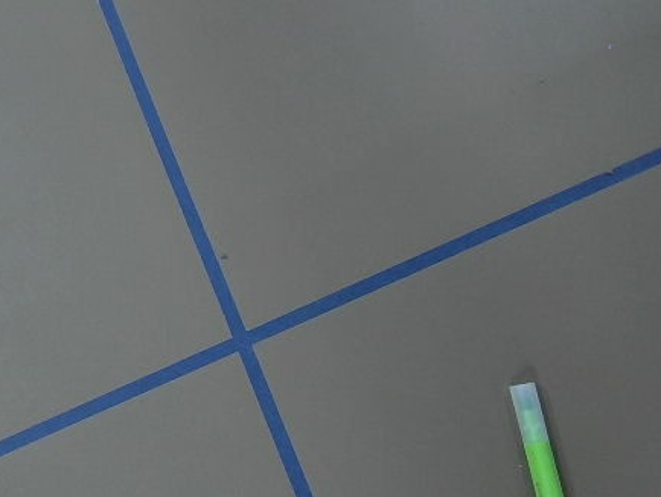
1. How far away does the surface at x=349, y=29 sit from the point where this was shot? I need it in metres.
0.517 metres or so.
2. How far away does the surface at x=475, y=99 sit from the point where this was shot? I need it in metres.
0.499 metres or so.
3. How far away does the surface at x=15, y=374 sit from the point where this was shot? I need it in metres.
0.481 metres or so.
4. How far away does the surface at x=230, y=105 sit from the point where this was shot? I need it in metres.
0.511 metres or so.
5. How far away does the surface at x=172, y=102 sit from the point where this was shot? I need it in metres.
0.515 metres or so.
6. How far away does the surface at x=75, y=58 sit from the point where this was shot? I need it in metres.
0.529 metres or so.
